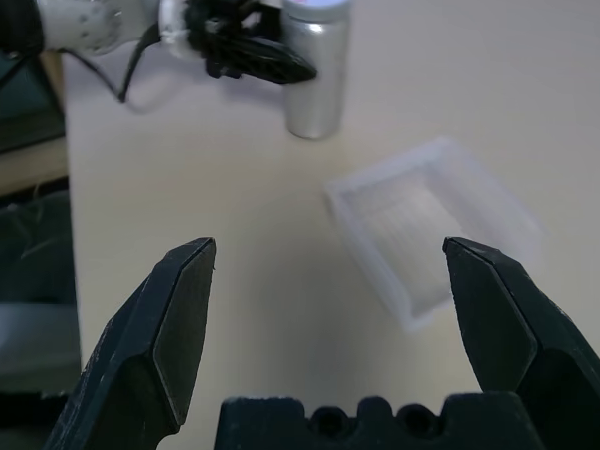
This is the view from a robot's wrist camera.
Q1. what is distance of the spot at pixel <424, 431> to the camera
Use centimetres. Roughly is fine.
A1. 6 cm

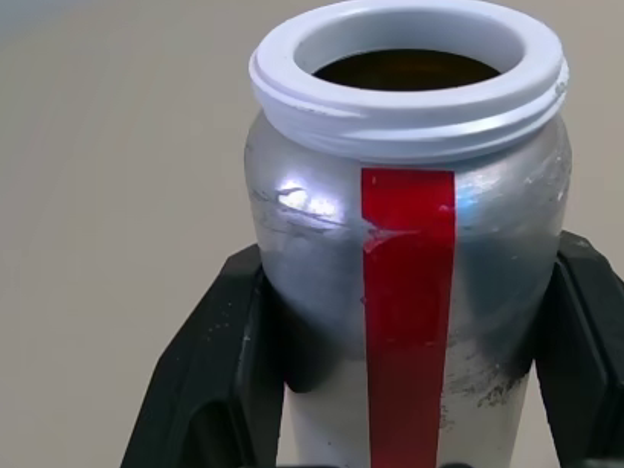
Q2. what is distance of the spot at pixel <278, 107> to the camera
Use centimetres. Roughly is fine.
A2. 8 cm

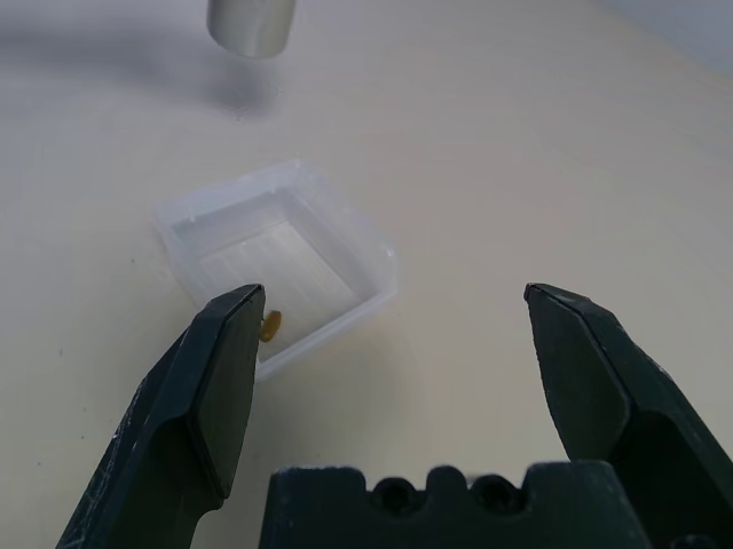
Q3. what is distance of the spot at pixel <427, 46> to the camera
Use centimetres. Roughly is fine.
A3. 58 cm

